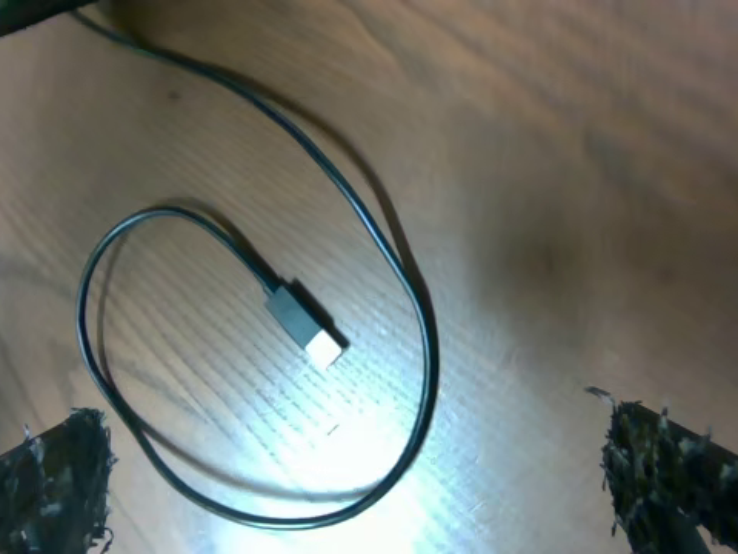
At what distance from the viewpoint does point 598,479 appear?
7.04 inches

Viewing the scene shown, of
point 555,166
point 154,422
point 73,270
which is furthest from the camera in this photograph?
point 73,270

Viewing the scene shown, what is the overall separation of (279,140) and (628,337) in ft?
0.535

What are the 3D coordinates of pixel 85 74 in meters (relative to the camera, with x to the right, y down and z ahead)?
(-0.158, -0.113, 0.269)

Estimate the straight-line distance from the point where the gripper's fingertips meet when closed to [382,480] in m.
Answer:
0.121

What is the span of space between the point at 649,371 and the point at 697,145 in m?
0.079

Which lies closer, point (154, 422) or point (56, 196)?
point (154, 422)

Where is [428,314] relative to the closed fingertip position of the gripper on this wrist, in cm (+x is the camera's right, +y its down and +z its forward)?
(2.8, -1.9, 10.6)

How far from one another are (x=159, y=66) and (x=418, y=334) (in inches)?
7.49

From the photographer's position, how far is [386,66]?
210 mm

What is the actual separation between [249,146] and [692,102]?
0.577ft

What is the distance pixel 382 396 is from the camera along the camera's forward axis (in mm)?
206

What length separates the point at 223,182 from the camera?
0.773 feet

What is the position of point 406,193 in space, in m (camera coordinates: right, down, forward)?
(0.015, -0.034, 0.205)

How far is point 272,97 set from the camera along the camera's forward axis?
8.97 inches

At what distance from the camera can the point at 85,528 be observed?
0.285 feet

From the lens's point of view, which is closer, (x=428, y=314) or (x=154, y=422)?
(x=428, y=314)

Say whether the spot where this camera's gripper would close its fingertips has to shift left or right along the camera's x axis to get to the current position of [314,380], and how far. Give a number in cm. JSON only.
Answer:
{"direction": "left", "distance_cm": 2.0}

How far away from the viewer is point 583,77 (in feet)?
0.605

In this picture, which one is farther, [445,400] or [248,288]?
[248,288]

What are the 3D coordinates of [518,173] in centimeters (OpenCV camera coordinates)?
(5.7, -3.9, 19.1)

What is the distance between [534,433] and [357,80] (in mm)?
159

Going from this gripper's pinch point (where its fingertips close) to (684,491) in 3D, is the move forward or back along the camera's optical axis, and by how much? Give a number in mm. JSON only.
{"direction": "back", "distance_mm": 23}

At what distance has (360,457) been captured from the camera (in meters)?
0.208

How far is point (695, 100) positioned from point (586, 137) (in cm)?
3.5

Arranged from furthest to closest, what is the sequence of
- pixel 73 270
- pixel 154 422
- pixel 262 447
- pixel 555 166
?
pixel 73 270
pixel 154 422
pixel 262 447
pixel 555 166

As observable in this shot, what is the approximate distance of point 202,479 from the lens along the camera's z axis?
235 mm
